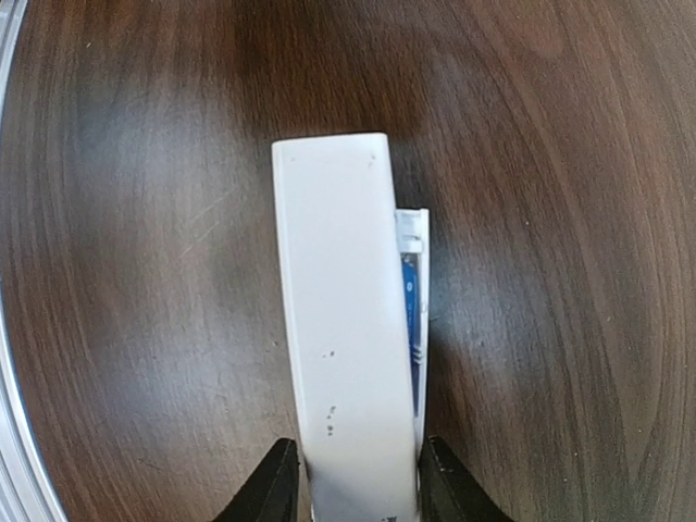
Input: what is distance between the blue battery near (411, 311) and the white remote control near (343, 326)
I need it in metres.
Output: 0.019 metres
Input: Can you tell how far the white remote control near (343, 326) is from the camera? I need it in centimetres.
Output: 8.3 centimetres
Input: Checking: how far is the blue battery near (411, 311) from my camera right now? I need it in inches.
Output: 3.6 inches
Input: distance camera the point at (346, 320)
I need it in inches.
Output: 3.3 inches
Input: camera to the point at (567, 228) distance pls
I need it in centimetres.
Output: 11.4 centimetres
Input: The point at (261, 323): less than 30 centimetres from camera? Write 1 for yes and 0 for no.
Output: 1
